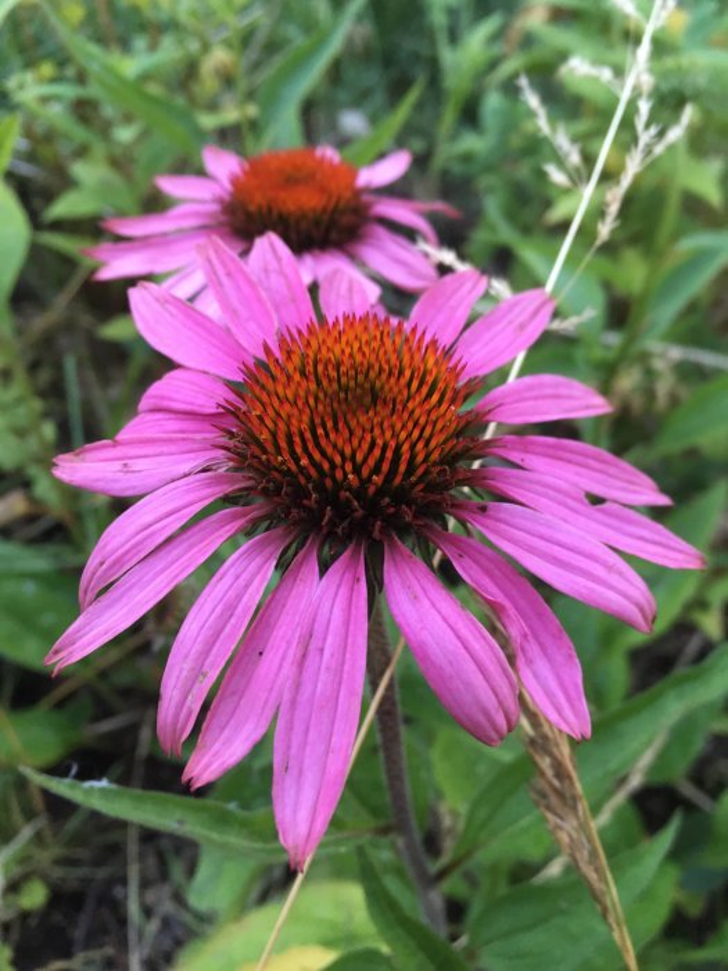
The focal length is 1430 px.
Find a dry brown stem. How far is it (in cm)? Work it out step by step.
Location: (572, 820)
Opposite edges: (524, 692), (633, 970)
Span in the image = sqrt((633 - 524)^2 + (970 - 692)^2) = 299 px
Actual span ≈ 4.6 cm
Distance = focal length * actual span / span in the image = 1430 * 4.6 / 299 = 22.0 cm
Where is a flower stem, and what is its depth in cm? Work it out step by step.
Location: (401, 776)
Opposite edges: (376, 604), (440, 934)
Span in the image = sqrt((440 - 376)^2 + (934 - 604)^2) = 336 px
Actual span ≈ 5.6 cm
Distance = focal length * actual span / span in the image = 1430 * 5.6 / 336 = 23.8 cm
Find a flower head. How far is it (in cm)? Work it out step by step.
Location: (354, 519)
Opposite edges: (60, 475), (698, 558)
Span in the image = sqrt((698 - 60)^2 + (558 - 475)^2) = 643 px
Actual span ≈ 9.6 cm
Distance = focal length * actual span / span in the image = 1430 * 9.6 / 643 = 21.3 cm
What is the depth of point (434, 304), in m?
0.245
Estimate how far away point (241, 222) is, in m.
0.302
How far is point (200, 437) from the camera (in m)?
0.223
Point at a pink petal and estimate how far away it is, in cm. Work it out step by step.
Location: (321, 708)
Opposite edges: (293, 866), (351, 547)
Span in the image = sqrt((351 - 293)^2 + (866 - 547)^2) = 324 px
Actual span ≈ 4.4 cm
Distance = focal length * actual span / span in the image = 1430 * 4.4 / 324 = 19.4 cm
